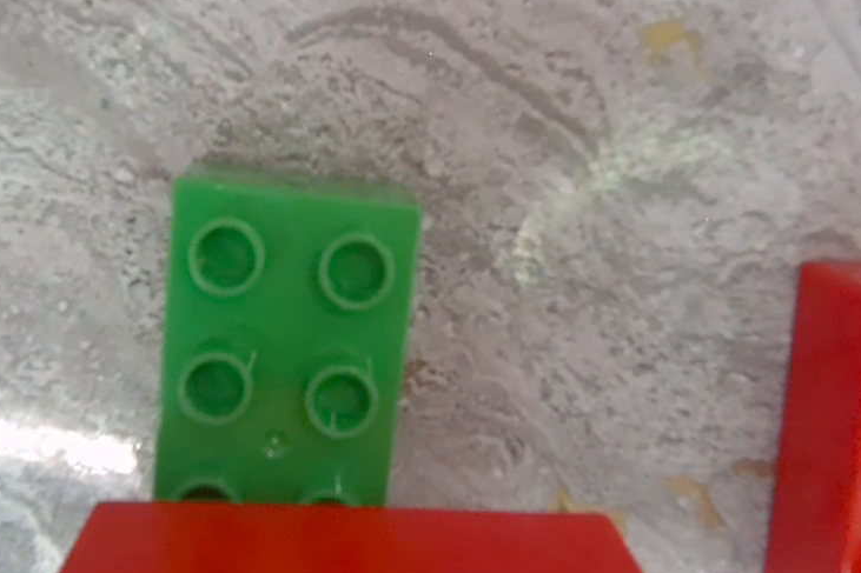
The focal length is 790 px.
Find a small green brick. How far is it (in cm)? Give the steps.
Pixel: (289, 257)
Opposite edges: (164, 331), (404, 348)
Size in pixels = sqrt((404 - 164)^2 + (348 - 331)^2) = 241 px
Physical size ≈ 3.1 cm
Depth = focal length * physical size / size in pixels = 790 * 3.1 / 241 = 10.2 cm
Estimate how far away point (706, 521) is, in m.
0.131
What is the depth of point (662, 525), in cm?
13.1
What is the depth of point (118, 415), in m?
0.125
